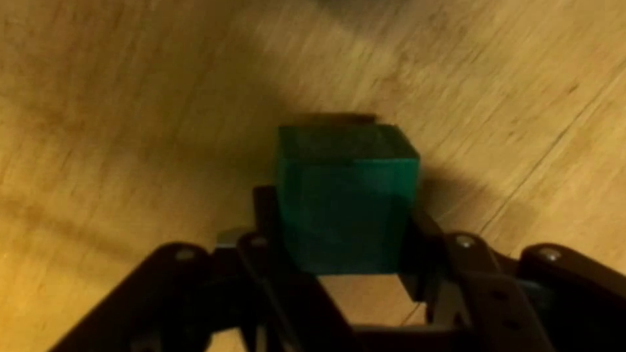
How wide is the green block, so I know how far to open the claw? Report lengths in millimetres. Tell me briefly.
About 38 mm across.
